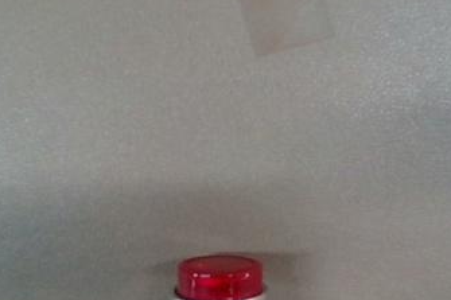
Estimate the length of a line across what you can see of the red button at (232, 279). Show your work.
True size ≈ 2.3 cm
Edge pixels: (178, 279), (263, 279)
Size in the image = 263 − 178 = 85 px
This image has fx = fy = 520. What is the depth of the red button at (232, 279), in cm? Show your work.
Distance = focal length × true size / size in the image = 520 × 2.3 / 85 = 14.1 cm
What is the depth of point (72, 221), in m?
0.156
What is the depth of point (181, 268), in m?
0.144
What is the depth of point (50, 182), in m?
0.155
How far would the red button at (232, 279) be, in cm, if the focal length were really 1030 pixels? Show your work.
Distance = focal length × true size / size in the image = 1030 × 2.3 / 85 = 27.9 cm
